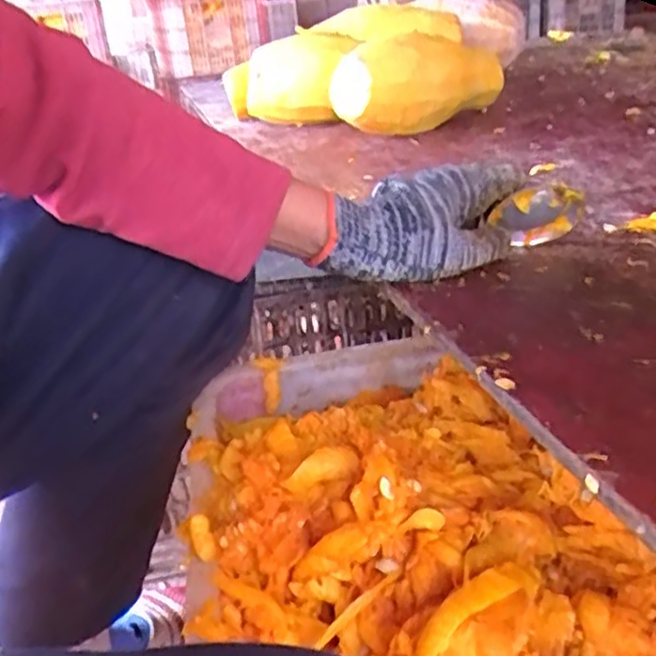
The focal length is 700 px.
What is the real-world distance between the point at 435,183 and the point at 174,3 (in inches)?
78.28

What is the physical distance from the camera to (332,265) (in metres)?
0.430

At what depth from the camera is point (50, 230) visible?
0.400m

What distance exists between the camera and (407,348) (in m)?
0.514

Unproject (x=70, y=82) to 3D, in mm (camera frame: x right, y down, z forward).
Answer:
(-133, -126, 360)

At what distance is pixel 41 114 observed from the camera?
35.7cm

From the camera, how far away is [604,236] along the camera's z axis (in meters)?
0.496

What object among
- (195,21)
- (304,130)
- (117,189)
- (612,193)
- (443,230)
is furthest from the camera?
(195,21)

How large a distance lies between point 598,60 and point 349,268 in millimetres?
658

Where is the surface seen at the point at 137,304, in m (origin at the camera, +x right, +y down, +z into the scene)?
(-0.114, -0.014, 0.418)

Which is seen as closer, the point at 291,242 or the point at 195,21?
the point at 291,242

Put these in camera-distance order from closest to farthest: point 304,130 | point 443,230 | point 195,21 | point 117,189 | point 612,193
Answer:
point 117,189 < point 443,230 < point 612,193 < point 304,130 < point 195,21

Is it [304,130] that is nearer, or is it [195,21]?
[304,130]

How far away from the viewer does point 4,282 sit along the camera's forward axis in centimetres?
38.0

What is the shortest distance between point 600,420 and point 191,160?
255mm

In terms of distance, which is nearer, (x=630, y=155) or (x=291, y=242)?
(x=291, y=242)

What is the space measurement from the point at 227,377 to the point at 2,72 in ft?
0.804

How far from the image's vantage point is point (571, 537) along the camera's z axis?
1.126 feet

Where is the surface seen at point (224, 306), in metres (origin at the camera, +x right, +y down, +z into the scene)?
(-0.067, -0.014, 0.448)

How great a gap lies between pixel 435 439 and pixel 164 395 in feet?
0.573

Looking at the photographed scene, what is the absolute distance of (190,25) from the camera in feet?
6.933

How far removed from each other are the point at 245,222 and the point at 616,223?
27.7 centimetres

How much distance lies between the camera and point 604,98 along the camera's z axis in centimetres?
81.5
